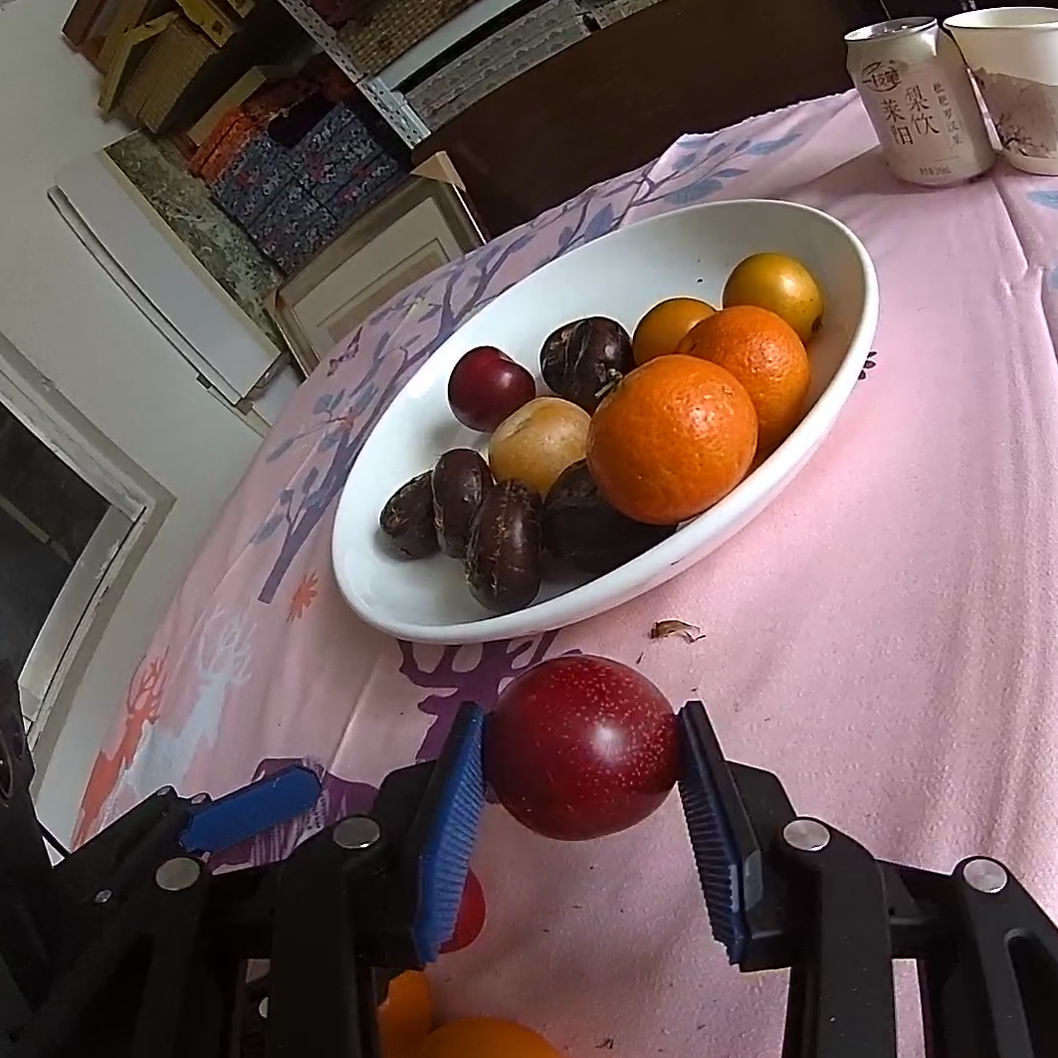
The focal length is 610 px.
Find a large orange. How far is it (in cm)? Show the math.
Position in the image: (671, 440)
Endpoints: (609, 502), (734, 377)
Apparent size = sqrt((734 - 609)**2 + (502 - 377)**2) = 177 px
Physical size ~ 4.4 cm
Depth = focal length * physical size / apparent size = 610 * 4.4 / 177 = 15.2 cm
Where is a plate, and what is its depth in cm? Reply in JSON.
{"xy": [682, 251], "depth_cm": 28.9}
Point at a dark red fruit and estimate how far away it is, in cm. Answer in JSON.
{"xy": [582, 745], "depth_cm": 10.6}
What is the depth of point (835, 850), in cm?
7.2
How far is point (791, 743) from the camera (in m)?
0.139
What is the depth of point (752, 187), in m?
0.335
